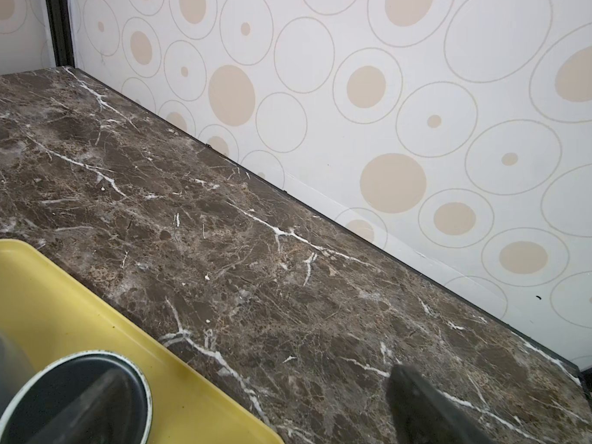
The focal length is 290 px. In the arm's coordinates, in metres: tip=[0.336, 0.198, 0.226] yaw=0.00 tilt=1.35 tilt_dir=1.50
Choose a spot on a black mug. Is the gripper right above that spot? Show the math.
Black mug: pixel (70, 412)
Where the gripper would land: below the picture
Error right in the picture ≈ -0.049 m
Error up in the picture ≈ -0.014 m (measured parallel to the ground, though from here the point appears above the landing spot)
Picture right, in the arm's axes = (cos(yaw), sin(yaw)) = (cos(0.00), sin(0.00)) = (1.000, 0.000)
Picture up, in the arm's axes = (-sin(yaw), cos(yaw)) = (0.000, 1.000)
Move = error right × picture right + error up × picture up = -0.049 × (1.000, 0.000) + (-0.014) × (0.000, 1.000) = (-0.049, -0.014) m
New position = tip + move = (0.336, 0.198) + (-0.049, -0.014) = (0.287, 0.184) m
Length of the move = √((-0.049)² + (-0.014)²) = 0.051 m
Lined up (within 0.02 m)? 0.051 ≥ 0.02, so no
